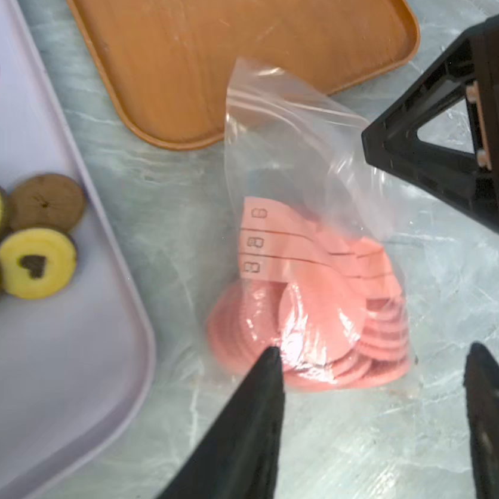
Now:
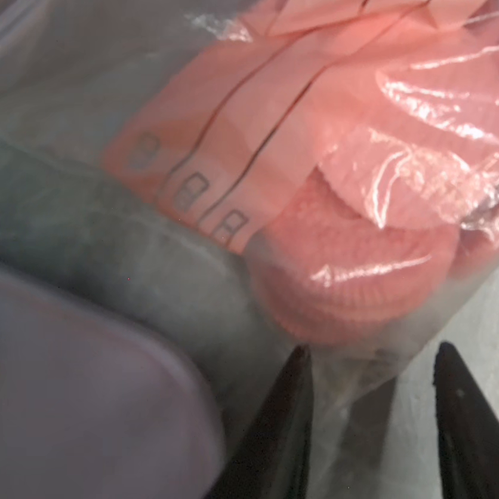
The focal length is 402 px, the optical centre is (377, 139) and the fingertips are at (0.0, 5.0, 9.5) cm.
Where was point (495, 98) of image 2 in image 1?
[348, 338]
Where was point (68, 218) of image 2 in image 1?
[151, 245]
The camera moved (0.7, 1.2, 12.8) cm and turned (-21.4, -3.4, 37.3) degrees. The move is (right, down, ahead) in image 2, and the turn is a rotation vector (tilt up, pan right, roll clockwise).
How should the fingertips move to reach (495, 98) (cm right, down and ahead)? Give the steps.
Same point in image 1: (348, 338)
Lens distortion: small, but non-square pixels can throw off triangulation
Depth by eye ~ 8.2 cm
Right of the camera = (x - centre x) * depth / focal length = (495 - 377) * 8.2 / 402 = 2.4 cm
Down from the camera = (y - centre y) * depth / focal length = (98 - 139) * 8.2 / 402 = -0.8 cm
From the fingertips = (right, down, depth) - fingertips = (2.4, -0.8, 8.2) - (0.0, 5.0, 9.5) = (2.4, -5.8, -1.3) cm
If I closed now, would that point be between the fingertips? no
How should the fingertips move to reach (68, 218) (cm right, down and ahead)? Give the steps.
Same point in image 1: (151, 245)
Lens distortion: small
Corrected for the turn = (151, 245) rotated by (21.4, 3.4, -37.3) degrees = (250, 197)
Parallax in x = 250 - 68 = 182 px
Pixels from centre = 250 - 377 = -127 px
Depth = (focal length * move right - pixels from centre * move ahead) / parallax = (402 * 0.7 - (-127) * 12.8) / 182 = (281.4 - (-1625.6)) / 182 = 1907 / 182 = 10.5 cm
Right of the camera = (x - centre x) * depth / focal length = (68 - 377) * 10.5 / 402 = -8.1 cm
Down from the camera = (y - centre y) * depth / focal length = (218 - 139) * 10.5 / 402 = 2.1 cm
From the fingertips = (right, down, depth) - fingertips = (-8.1, 2.1, 10.5) - (0.0, 5.0, 9.5) = (-8.1, -2.9, 1.0) cm
If I closed now, would that point be between the fingertips? no
